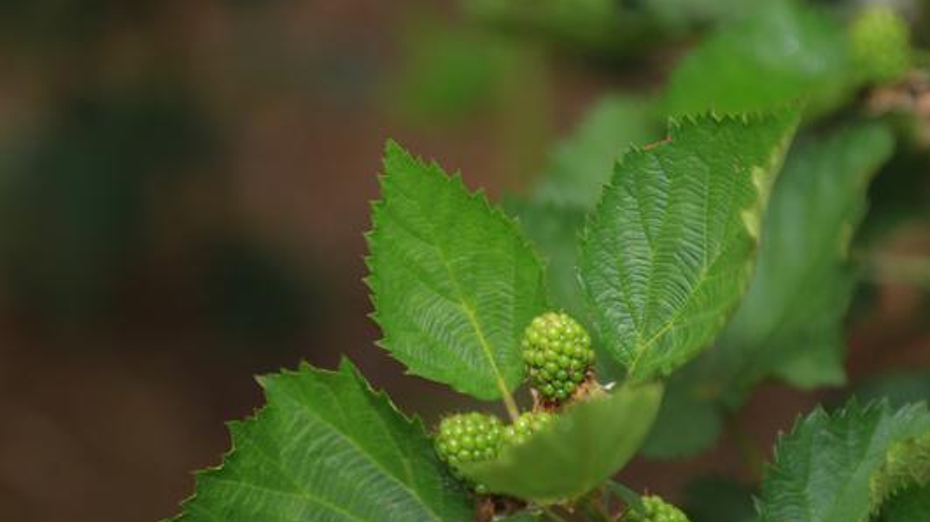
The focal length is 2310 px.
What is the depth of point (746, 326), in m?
0.46
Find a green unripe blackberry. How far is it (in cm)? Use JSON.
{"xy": [556, 354], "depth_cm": 36.4}
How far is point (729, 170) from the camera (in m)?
0.37
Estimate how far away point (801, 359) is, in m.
0.44
